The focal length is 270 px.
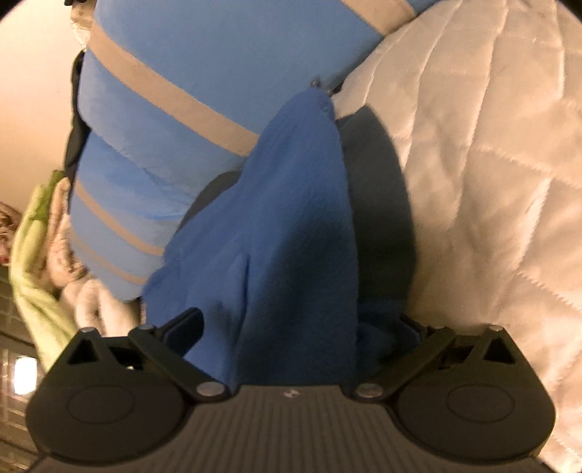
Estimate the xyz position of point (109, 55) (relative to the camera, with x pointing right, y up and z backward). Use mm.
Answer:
(-220, 235, -212)

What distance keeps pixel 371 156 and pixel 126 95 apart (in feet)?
1.027

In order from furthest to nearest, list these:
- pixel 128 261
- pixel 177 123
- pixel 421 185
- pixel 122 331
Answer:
1. pixel 122 331
2. pixel 128 261
3. pixel 177 123
4. pixel 421 185

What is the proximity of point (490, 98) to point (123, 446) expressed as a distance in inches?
7.07

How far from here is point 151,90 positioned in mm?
248

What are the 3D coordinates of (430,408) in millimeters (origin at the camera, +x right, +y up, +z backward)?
(31, -35, -46)

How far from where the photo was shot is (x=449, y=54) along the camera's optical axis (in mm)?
110

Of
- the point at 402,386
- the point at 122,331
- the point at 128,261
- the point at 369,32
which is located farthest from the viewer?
the point at 122,331

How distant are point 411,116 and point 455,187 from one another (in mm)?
53

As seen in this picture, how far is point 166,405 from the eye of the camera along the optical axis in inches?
1.89

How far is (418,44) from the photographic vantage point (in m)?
0.133

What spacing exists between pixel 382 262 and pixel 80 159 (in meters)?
0.577

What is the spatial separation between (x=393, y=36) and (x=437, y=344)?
221 millimetres

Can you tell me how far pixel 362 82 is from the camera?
174 millimetres

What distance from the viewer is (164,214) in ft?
1.448

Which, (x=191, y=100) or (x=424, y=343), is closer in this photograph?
(x=424, y=343)

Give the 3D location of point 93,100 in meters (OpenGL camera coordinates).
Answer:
(-0.287, 0.216, -0.276)

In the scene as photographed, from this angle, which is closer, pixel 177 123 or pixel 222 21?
pixel 222 21

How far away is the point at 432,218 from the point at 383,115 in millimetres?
77

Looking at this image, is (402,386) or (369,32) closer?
(402,386)

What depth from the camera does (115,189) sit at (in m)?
0.428

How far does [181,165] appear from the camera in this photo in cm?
34.7

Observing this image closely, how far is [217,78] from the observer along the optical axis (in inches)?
9.01
